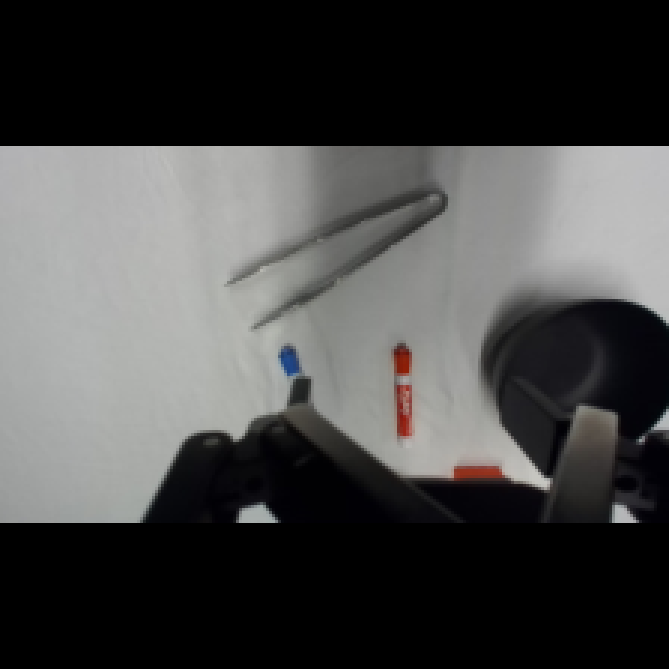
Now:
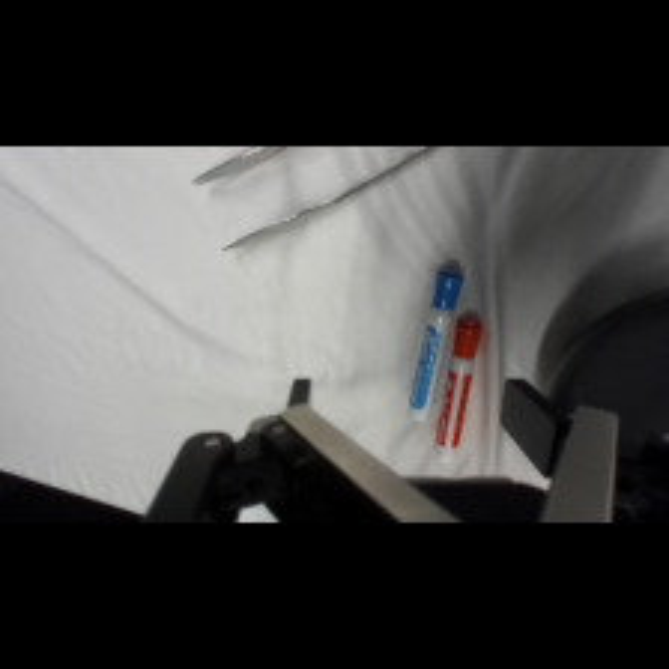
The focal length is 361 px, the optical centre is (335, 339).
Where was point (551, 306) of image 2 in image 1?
[467, 332]
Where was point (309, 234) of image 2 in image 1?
[308, 311]
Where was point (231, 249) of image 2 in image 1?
[250, 329]
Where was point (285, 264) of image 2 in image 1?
[293, 333]
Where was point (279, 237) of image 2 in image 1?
[286, 316]
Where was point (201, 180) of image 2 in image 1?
[223, 285]
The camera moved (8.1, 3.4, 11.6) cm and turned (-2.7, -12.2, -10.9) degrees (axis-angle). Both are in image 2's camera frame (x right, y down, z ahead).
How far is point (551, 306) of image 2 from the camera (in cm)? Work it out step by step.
Same point in image 1: (467, 332)
Lens distortion: small
With the camera's turn undone = (467, 332) rotated by (2.7, 12.2, 10.9) degrees = (563, 349)
Disparity in y = 349 - 306 = 43 px
Pixels from centre = 349 - 339 = 10 px
Depth = (focal length * move down - pixels from centre * move ahead) / disparity = (361 * 3.4 - 10 * 11.6) / 43 = (1227.4 - 116) / 43 = 1111.4 / 43 = 25.8 cm
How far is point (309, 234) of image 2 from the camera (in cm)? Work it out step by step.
Same point in image 1: (308, 311)
Lens distortion: small
With the camera's turn undone = (308, 311) rotated by (2.7, 12.2, 10.9) degrees = (392, 296)
Disparity in x = 392 - 309 = 83 px
Pixels from centre = 392 - 335 = 57 px
Depth = (focal length * move right - pixels from centre * move ahead) / disparity = (361 * 8.1 - 57 * 11.6) / 83 = (2924.1 - 661.2) / 83 = 2262.9 / 83 = 27.3 cm
